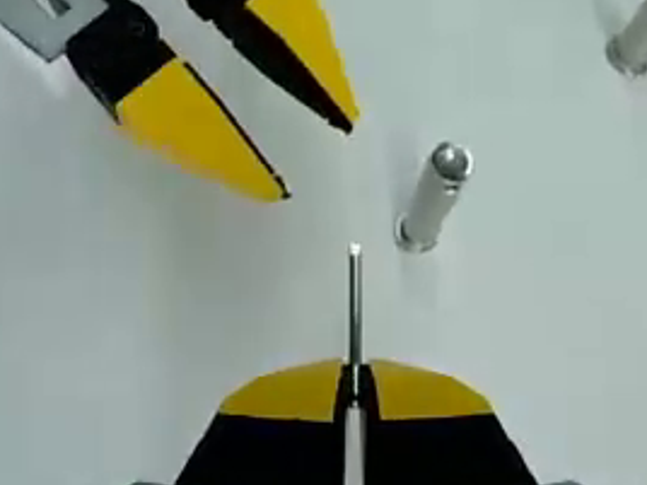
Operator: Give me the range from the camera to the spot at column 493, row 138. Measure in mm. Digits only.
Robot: 212
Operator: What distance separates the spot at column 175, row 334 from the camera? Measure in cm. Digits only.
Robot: 18.8
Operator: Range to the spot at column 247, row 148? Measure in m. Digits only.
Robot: 0.126
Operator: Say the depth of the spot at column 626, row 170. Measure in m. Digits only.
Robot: 0.207
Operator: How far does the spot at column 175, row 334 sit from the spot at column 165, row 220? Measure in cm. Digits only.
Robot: 4.7
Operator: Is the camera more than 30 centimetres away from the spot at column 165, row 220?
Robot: No.
